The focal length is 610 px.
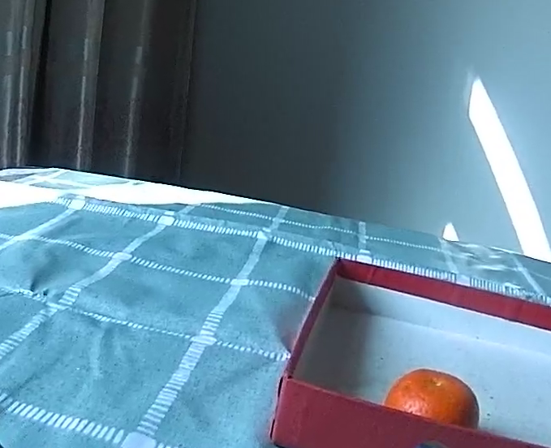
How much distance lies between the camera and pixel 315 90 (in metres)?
1.27

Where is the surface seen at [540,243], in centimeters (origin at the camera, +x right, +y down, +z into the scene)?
(53.4, 2.6, 113.5)

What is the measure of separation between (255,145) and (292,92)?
148mm

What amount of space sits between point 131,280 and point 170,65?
1019 millimetres

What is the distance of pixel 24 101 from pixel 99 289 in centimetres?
66.9

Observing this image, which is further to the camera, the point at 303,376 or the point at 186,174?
the point at 186,174

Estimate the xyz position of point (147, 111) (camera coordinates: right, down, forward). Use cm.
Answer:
(-27.8, -25.2, 130.6)

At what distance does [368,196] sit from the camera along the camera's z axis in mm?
1272

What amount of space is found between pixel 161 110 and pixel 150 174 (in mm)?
148

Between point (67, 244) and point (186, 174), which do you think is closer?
point (67, 244)

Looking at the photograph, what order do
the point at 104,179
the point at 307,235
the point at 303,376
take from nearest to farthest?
the point at 303,376 < the point at 307,235 < the point at 104,179

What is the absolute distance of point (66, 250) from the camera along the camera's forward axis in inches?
17.18

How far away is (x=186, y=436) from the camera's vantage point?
0.817 ft

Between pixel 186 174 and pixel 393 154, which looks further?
pixel 186 174

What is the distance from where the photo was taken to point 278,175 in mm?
1338

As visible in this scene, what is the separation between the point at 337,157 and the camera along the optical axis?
1281 millimetres

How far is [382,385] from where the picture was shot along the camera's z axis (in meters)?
0.32

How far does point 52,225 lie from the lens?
49.3cm

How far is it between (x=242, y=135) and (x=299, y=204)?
0.20 metres

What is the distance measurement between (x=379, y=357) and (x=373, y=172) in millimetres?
936

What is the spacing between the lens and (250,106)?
1333mm

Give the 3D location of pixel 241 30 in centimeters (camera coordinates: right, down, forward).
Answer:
(-6.9, -43.4, 130.6)

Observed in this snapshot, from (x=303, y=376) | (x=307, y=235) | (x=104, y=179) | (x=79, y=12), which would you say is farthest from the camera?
(x=79, y=12)
